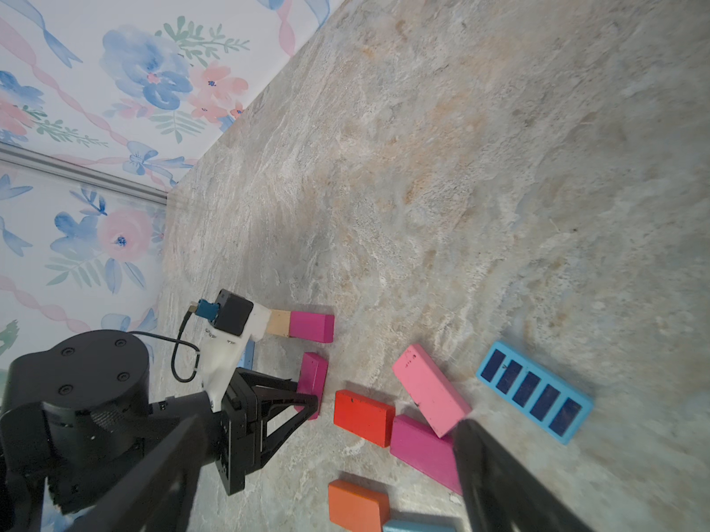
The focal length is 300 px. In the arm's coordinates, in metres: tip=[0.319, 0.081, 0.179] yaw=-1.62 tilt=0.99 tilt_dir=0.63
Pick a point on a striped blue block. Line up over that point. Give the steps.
Striped blue block: pixel (534, 390)
Where the gripper would land: (493, 389)
Error right in the picture ≈ 0.025 m
Error up in the picture ≈ 0.002 m
Picture right, in the arm's axes = (cos(yaw), sin(yaw)) = (cos(-1.62), sin(-1.62)) = (-0.049, -0.999)
Picture up, in the arm's axes = (-sin(yaw), cos(yaw)) = (0.999, -0.049)
Move = error right × picture right + error up × picture up = 0.025 × (-0.049, -0.999) + 0.002 × (0.999, -0.049) = (0.001, -0.025) m
New position = tip + move = (0.319, 0.081) + (0.001, -0.025) = (0.320, 0.056) m
Distance to move = √(0.001² + (-0.025)²) = 0.025 m
Lined up before the move (within 0.02 m)? 0.025 ≥ 0.02, so no
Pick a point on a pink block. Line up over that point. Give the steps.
Pink block: pixel (437, 397)
Where the gripper would land: (493, 389)
Error right in the picture ≈ -0.042 m
Error up in the picture ≈ -0.009 m
Picture right, in the arm's axes = (cos(yaw), sin(yaw)) = (cos(-1.62), sin(-1.62)) = (-0.049, -0.999)
Picture up, in the arm's axes = (-sin(yaw), cos(yaw)) = (0.999, -0.049)
Move = error right × picture right + error up × picture up = -0.042 × (-0.049, -0.999) + (-0.009) × (0.999, -0.049) = (-0.007, 0.042) m
New position = tip + move = (0.319, 0.081) + (-0.007, 0.042) = (0.312, 0.123) m
Distance to move = √((-0.007)² + 0.042²) = 0.043 m
Lined up before the move (within 0.02 m)? 0.043 ≥ 0.02, so no
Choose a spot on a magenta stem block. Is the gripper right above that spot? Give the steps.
Magenta stem block: pixel (313, 327)
Where the gripper would land: (493, 389)
Error right in the picture ≈ -0.181 m
Error up in the picture ≈ 0.045 m
Picture right, in the arm's axes = (cos(yaw), sin(yaw)) = (cos(-1.62), sin(-1.62)) = (-0.049, -0.999)
Picture up, in the arm's axes = (-sin(yaw), cos(yaw)) = (0.999, -0.049)
Move = error right × picture right + error up × picture up = -0.181 × (-0.049, -0.999) + 0.045 × (0.999, -0.049) = (0.054, 0.179) m
New position = tip + move = (0.319, 0.081) + (0.054, 0.179) = (0.373, 0.260) m
Distance to move = √(0.054² + 0.179²) = 0.187 m
Lined up (within 0.02 m)? 0.187 ≥ 0.02, so no
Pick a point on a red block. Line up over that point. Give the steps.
Red block: pixel (363, 416)
Where the gripper would land: (493, 389)
Error right in the picture ≈ -0.115 m
Error up in the picture ≈ -0.032 m
Picture right, in the arm's axes = (cos(yaw), sin(yaw)) = (cos(-1.62), sin(-1.62)) = (-0.049, -0.999)
Picture up, in the arm's axes = (-sin(yaw), cos(yaw)) = (0.999, -0.049)
Move = error right × picture right + error up × picture up = -0.115 × (-0.049, -0.999) + (-0.032) × (0.999, -0.049) = (-0.026, 0.116) m
New position = tip + move = (0.319, 0.081) + (-0.026, 0.116) = (0.293, 0.197) m
Distance to move = √((-0.026)² + 0.116²) = 0.119 m
Lined up before the move (within 0.02 m)? 0.119 ≥ 0.02, so no
